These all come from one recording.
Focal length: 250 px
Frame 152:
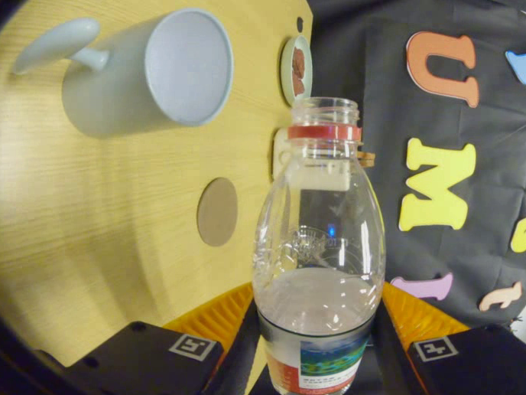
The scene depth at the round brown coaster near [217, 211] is 37.5 cm.
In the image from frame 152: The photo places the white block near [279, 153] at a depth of 48.1 cm.
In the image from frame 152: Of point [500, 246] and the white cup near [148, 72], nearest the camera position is the white cup near [148, 72].
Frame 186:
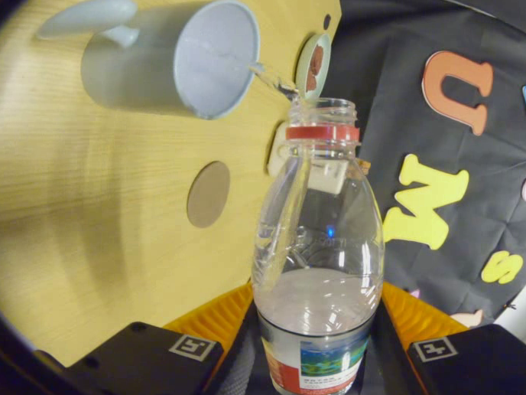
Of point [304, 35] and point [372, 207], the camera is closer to point [372, 207].
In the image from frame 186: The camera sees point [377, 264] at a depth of 9.6 cm.
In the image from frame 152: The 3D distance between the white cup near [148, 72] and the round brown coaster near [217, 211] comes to 29.1 cm.
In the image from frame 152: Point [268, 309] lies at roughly 10.4 cm from the camera.
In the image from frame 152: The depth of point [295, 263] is 9.6 cm.
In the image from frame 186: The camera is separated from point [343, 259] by 9.2 cm.
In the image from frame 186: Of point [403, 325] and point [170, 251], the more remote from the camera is point [170, 251].
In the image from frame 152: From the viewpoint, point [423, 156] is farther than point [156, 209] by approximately 42.2 cm.
